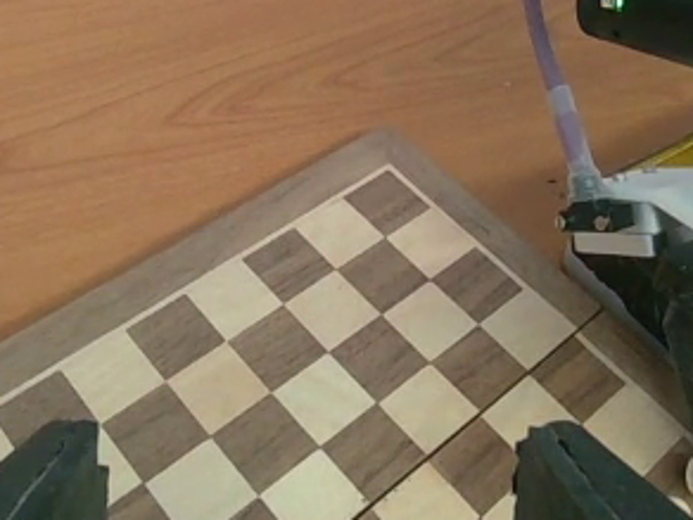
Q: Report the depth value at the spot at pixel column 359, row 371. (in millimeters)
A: approx. 393 mm
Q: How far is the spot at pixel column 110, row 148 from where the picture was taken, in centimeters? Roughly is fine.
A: approx. 48 cm
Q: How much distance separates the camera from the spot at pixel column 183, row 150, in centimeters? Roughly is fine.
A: approx. 48 cm
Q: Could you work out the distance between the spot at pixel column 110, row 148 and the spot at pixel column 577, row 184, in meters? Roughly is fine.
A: approx. 0.24 m
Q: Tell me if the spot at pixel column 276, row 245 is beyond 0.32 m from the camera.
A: yes
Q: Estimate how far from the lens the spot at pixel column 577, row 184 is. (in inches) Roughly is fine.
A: approx. 14 in
